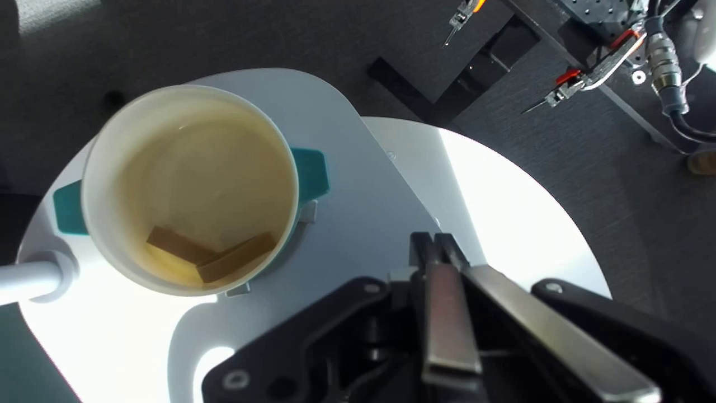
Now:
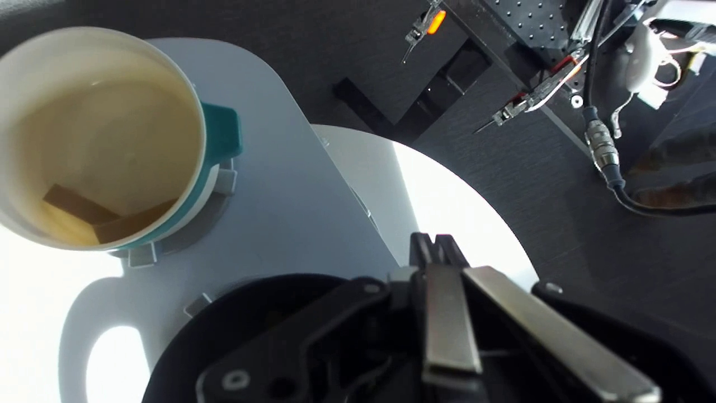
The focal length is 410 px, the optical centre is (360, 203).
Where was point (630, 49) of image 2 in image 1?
[698, 15]
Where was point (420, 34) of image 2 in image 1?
[465, 18]
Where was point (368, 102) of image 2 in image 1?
[404, 80]
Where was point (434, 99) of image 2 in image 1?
[477, 77]
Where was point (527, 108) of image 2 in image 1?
[583, 88]
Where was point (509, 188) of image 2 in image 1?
[554, 159]
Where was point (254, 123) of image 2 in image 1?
[326, 148]
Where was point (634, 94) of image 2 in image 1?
[703, 65]
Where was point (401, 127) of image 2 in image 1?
[440, 105]
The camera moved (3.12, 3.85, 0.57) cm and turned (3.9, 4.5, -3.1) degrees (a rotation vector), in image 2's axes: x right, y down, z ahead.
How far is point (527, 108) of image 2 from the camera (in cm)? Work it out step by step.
Same point in image 1: (583, 88)
Lens distortion: small
Without the rotation = (583, 88) rotated by (-3.9, -4.5, 3.1) degrees = (545, 132)
Shift in y = 132 - 108 = 24 px
Pixels from centre = 132 - 203 = -71 px
Depth = (focal length · move down - pixels from centre · move ahead) / shift = (410 · 3.85 - (-71) · 0.57) / 24 = (1578.5 - (-40.47)) / 24 = 1618.97 / 24 = 67.5 cm
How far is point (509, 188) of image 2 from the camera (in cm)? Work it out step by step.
Same point in image 1: (554, 159)
Lens distortion: small
Without the rotation = (554, 159) rotated by (-3.9, -4.5, 3.1) degrees = (516, 197)
Shift in y = 197 - 188 = 9 px, too small to triangulate
Depth by eye ≈ 165.5 cm
